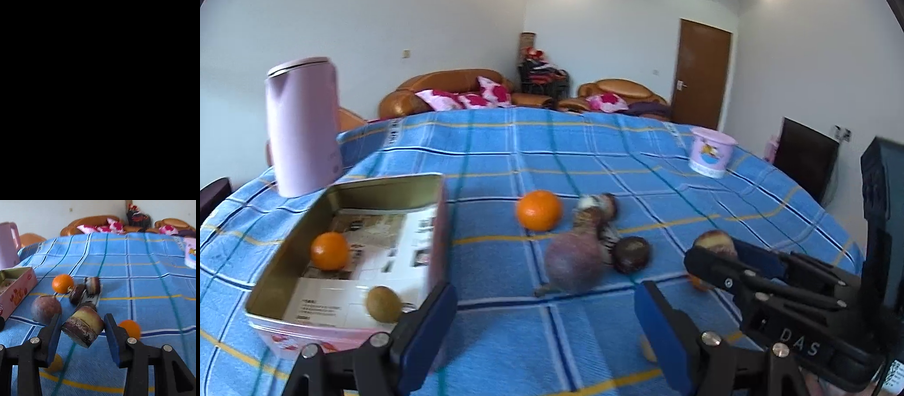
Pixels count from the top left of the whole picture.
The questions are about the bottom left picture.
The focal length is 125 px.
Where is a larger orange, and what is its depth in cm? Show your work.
Position in the image: (62, 283)
Opposite edges: (54, 291), (70, 276)
Span in pixels = √((70 - 54)² + (291 - 276)²) = 22 px
True span ≈ 4.6 cm
Depth = focal length × true span / span in pixels = 125 × 4.6 / 22 = 26.1 cm
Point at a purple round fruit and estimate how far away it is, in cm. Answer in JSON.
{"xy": [46, 310], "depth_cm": 16.9}
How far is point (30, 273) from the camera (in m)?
0.301
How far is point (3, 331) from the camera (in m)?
0.183
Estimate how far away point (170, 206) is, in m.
2.542
